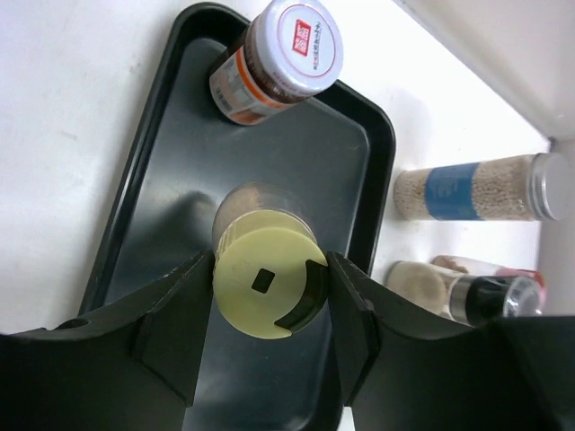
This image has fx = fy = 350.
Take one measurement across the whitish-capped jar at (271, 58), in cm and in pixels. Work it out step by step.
Physical size ≈ 10.3 cm
Endpoints: (210, 89), (336, 26)
Size in the image = √((336 − 210)² + (89 − 26)²) = 141 px
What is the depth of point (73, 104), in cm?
23.3
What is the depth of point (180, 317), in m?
0.100
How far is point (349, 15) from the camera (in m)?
0.365
